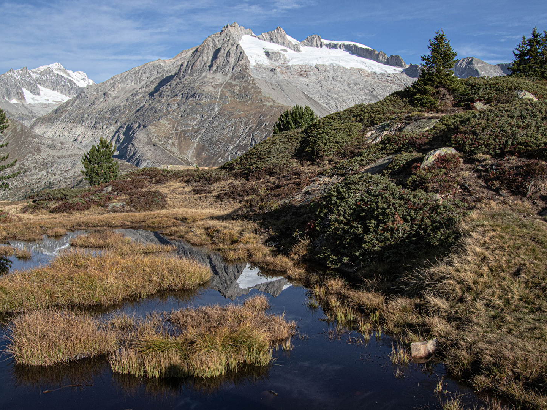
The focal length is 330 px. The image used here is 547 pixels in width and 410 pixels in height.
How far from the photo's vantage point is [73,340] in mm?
7595

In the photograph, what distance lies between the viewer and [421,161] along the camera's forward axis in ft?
56.1

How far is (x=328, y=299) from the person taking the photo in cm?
1089

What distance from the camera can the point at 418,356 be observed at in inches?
290

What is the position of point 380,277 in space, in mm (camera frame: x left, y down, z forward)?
(-3666, 2486, 11483)

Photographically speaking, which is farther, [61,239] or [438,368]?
[61,239]

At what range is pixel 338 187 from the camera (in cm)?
1621

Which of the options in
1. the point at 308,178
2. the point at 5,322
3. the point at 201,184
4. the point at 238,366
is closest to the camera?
the point at 238,366

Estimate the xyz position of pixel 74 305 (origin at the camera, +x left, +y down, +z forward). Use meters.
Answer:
(6.27, 3.17, 10.61)

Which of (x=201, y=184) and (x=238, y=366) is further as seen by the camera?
(x=201, y=184)

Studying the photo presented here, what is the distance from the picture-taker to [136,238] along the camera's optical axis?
72.1 feet

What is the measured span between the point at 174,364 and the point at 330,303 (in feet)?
17.2

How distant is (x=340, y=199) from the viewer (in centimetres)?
1544

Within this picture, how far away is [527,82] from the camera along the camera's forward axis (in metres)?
29.5

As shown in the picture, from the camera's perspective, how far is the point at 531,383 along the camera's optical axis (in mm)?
5844

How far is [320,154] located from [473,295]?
78.8 feet

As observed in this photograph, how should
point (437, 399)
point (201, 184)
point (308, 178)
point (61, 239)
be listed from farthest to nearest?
1. point (201, 184)
2. point (308, 178)
3. point (61, 239)
4. point (437, 399)

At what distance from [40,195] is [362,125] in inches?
1600

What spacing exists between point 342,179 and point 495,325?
16761 millimetres

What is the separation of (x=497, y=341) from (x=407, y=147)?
1878 centimetres

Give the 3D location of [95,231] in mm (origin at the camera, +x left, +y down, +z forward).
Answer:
(13071, 1964, 24686)

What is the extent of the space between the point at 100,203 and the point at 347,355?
36.2 m

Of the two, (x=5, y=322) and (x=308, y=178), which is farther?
(x=308, y=178)
